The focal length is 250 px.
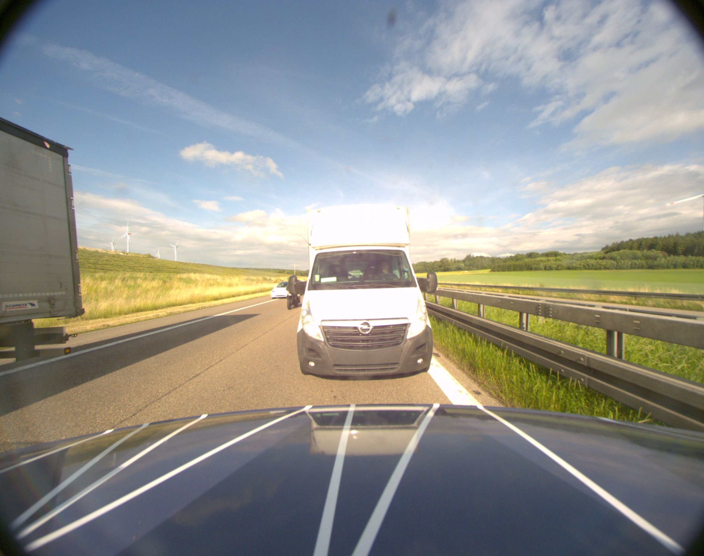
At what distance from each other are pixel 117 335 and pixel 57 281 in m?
5.57

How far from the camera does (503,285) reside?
27.2 metres

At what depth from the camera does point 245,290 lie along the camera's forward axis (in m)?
28.6

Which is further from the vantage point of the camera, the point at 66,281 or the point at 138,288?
the point at 138,288

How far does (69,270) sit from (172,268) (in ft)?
225

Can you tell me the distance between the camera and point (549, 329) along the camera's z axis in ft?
9.86

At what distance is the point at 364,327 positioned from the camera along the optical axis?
326cm

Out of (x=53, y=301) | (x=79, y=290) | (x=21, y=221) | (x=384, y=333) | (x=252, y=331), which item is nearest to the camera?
(x=384, y=333)

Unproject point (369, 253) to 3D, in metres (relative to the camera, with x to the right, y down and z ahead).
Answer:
(0.30, -0.50, 4.47)

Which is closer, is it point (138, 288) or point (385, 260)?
point (385, 260)

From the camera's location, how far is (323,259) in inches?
182

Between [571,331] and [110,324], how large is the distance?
1534 cm

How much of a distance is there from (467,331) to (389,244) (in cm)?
233

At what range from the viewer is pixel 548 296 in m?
20.2

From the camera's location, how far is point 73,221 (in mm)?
4457

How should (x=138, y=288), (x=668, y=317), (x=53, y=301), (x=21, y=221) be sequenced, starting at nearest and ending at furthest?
(x=21, y=221) → (x=53, y=301) → (x=668, y=317) → (x=138, y=288)

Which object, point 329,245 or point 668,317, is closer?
point 329,245

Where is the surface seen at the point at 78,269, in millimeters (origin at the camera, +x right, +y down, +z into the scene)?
(-4954, -203, 4455)

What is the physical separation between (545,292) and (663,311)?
1008 centimetres

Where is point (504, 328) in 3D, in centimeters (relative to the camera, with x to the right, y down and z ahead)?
(321, 101, 526)

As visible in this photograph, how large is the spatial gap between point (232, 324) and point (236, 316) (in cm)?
264

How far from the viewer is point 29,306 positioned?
3727mm

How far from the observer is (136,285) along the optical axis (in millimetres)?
25382
